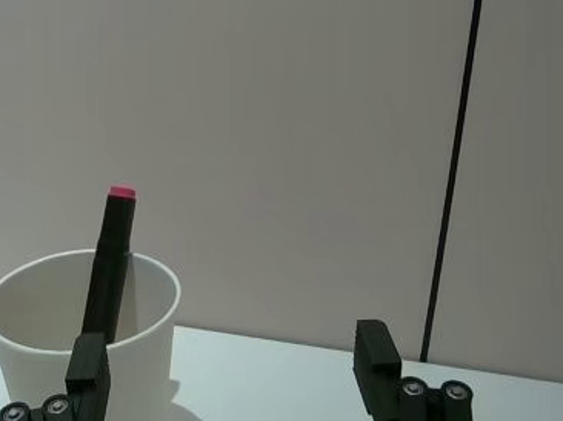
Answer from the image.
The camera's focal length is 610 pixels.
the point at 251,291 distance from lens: 44cm
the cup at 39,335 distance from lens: 30cm
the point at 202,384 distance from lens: 41cm
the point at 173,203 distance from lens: 42cm
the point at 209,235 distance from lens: 43cm
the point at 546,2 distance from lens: 33cm
